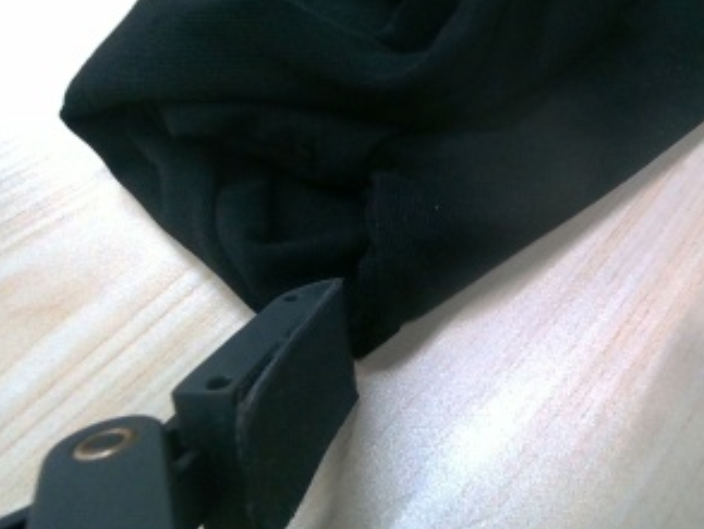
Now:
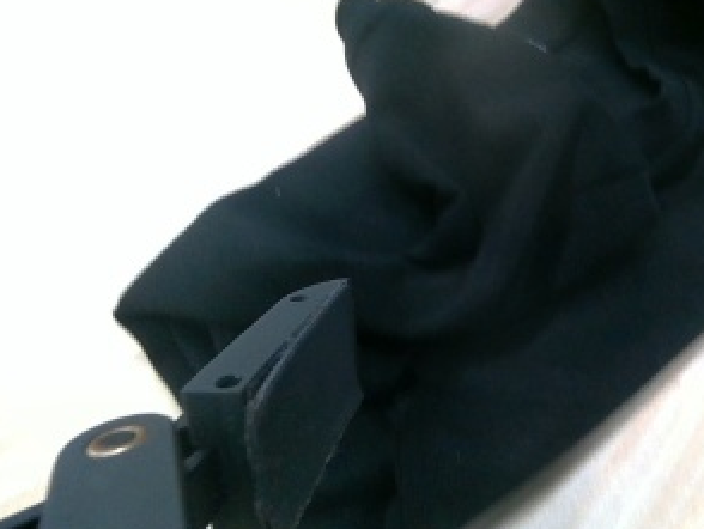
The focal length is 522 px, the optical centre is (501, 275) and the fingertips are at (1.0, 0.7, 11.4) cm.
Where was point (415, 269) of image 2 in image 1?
[384, 48]
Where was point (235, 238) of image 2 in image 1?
[186, 16]
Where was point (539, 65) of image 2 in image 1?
out of view
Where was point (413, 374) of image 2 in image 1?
[388, 156]
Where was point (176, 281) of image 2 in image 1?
[123, 68]
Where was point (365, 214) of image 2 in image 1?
[328, 0]
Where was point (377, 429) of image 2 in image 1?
[350, 205]
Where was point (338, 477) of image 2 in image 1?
[308, 243]
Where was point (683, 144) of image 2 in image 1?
out of view
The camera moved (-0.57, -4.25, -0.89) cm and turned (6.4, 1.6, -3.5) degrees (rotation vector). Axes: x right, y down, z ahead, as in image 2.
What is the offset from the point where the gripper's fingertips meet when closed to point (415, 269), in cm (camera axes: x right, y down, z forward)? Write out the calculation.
Same point in image 1: (384, 48)
Lens distortion: small
Without the rotation = (384, 48) rotated by (-6.4, -1.6, 3.5) degrees = (386, 106)
Shift in y = 106 - 269 = -163 px
Pixels from centre = 106 - 275 = -169 px
Depth = (focal length * move down - pixels from centre * move ahead) / shift = (522 * (-4.25) - (-169) * (-0.89)) / (-163) = (-2218.5 - 150.41) / (-163) = -2368.91 / (-163) = 14.5 cm
Right of the camera = (x - centre x) * depth / focal length = (415 - 501) * 14.5 / 522 = -2.4 cm
Down from the camera = (y - centre y) * depth / focal length = (269 - 275) * 14.5 / 522 = -0.2 cm
From the fingertips = (right, down, depth) - fingertips = (-2.4, -0.2, 14.5) - (1.0, 0.7, 11.4) = (-3.4, -0.9, 3.1) cm
If I closed now, would that point be between the fingertips? no
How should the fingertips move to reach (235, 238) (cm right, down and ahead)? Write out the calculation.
Same point in image 1: (186, 16)
Lens distortion: small
Without the rotation = (186, 16) rotated by (-6.4, -1.6, 3.5) degrees = (196, 63)
Shift in y = 63 - 238 = -175 px
Pixels from centre = 63 - 275 = -212 px
Depth = (focal length * move down - pixels from centre * move ahead) / shift = (522 * (-4.25) - (-212) * (-0.89)) / (-175) = (-2218.5 - 188.68) / (-175) = -2407.18 / (-175) = 13.8 cm
Right of the camera = (x - centre x) * depth / focal length = (235 - 501) * 13.8 / 522 = -7.0 cm
Down from the camera = (y - centre y) * depth / focal length = (238 - 275) * 13.8 / 522 = -1.0 cm
From the fingertips = (right, down, depth) - fingertips = (-7.0, -1.0, 13.8) - (1.0, 0.7, 11.4) = (-8.0, -1.7, 2.4) cm
If I closed now, would that point be between the fingertips? no
